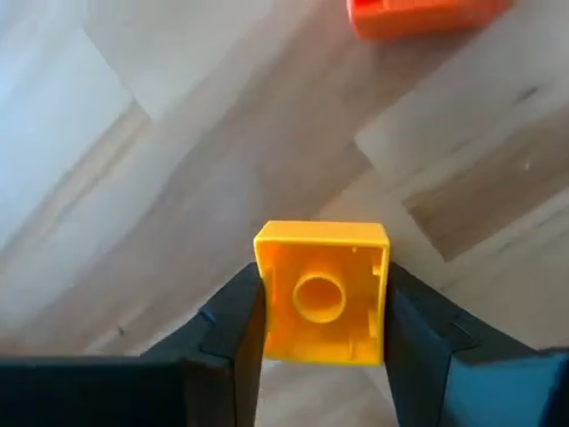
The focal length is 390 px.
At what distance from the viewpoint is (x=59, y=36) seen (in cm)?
13.1

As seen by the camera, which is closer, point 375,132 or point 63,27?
point 375,132

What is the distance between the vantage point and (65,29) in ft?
0.425

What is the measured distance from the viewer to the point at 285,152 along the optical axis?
11.5cm

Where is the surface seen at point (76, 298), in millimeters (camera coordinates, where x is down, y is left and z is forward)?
(33, 81, 148)

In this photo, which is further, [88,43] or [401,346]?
[88,43]

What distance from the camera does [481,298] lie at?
0.345 ft

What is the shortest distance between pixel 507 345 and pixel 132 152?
119 mm

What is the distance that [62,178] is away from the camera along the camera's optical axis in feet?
0.460

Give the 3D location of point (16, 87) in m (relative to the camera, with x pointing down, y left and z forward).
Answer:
(-0.046, 0.098, 0.140)

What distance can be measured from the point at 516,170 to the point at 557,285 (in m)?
0.032

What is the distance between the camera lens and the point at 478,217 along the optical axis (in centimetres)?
10.2

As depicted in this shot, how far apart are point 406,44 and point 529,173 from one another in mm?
46

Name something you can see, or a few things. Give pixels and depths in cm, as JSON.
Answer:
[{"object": "yellow block", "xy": [321, 288], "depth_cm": 9.5}]

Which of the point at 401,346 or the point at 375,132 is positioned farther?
the point at 375,132

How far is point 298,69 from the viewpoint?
0.110 metres

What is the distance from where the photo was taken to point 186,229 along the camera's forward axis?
12.9 cm

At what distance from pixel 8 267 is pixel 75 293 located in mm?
34
